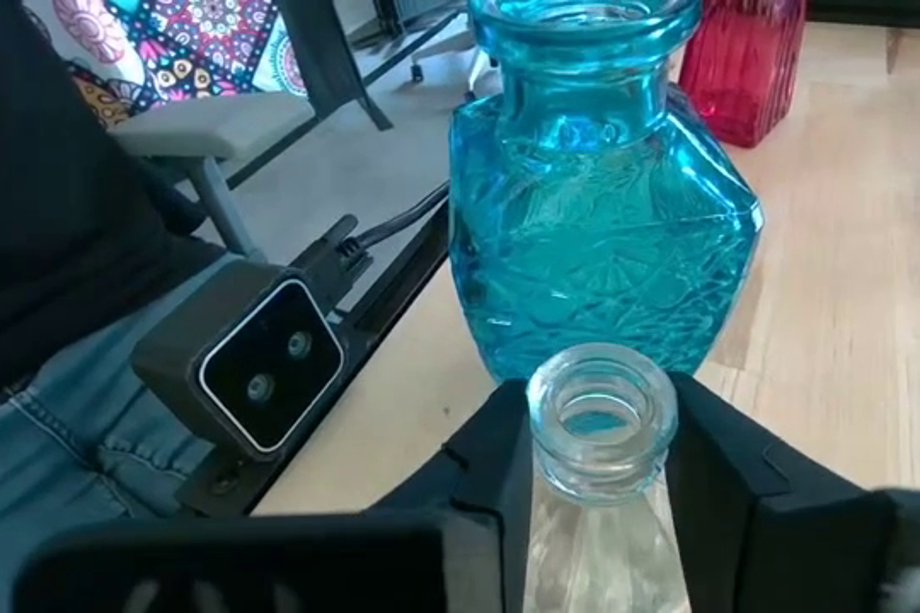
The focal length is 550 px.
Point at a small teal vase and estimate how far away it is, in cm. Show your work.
Position in the image: (607, 210)
Edge pixels: (452, 189), (750, 189)
Apparent span = 750 - 452 = 298 px
Physical span: about 6.5 cm
Depth = focal length * physical span / apparent span = 550 * 6.5 / 298 = 12.0 cm
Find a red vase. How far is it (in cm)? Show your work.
Position in the image: (740, 62)
Edge pixels: (683, 58), (794, 76)
Apparent span = sqrt((794 - 683)^2 + (76 - 58)^2) = 112 px
Physical span: about 6.2 cm
Depth = focal length * physical span / apparent span = 550 * 6.2 / 112 = 30.4 cm
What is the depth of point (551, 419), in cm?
9.8
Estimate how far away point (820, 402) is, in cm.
18.6
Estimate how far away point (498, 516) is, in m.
0.060
